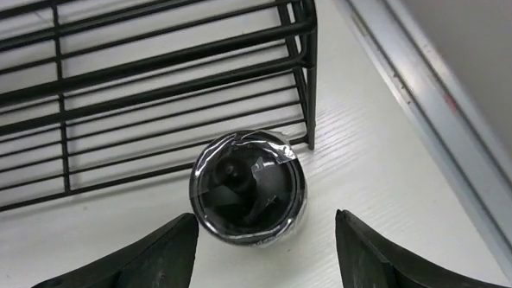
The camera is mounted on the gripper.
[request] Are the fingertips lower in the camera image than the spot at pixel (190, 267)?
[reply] no
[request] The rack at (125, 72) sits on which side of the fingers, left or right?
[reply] left
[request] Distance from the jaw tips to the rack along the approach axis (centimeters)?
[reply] 3.6 cm
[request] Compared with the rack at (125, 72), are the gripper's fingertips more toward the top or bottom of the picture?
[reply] bottom
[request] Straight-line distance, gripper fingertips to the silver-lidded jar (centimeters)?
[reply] 2.2 cm
